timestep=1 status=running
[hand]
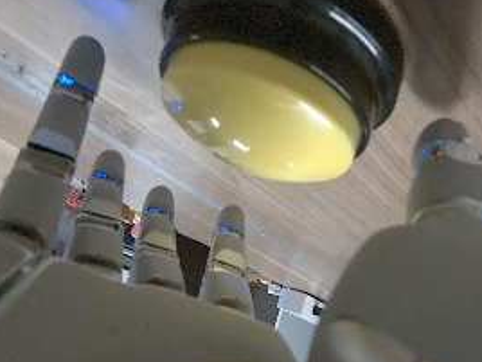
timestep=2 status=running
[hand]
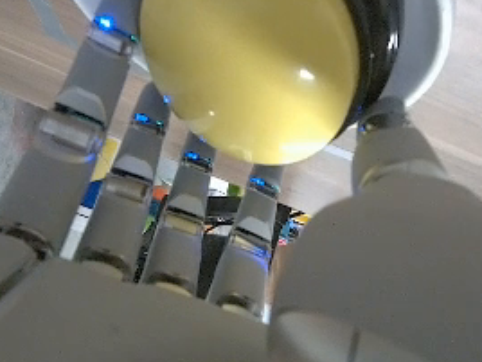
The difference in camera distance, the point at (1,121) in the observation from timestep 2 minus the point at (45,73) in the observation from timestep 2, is 32.6 cm.
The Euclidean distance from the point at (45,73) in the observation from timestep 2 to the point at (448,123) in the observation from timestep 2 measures 41.0 cm.
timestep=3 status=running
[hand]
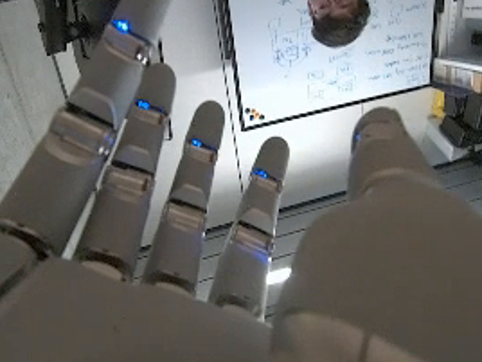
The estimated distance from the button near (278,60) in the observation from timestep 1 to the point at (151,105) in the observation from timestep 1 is 14.8 cm.
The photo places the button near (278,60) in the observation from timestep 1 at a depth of 10.9 cm.
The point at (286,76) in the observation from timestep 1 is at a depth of 10.8 cm.
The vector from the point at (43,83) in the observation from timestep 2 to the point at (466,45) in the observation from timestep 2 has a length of 45.7 cm.
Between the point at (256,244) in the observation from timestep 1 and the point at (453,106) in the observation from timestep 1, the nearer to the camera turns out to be the point at (453,106) in the observation from timestep 1.
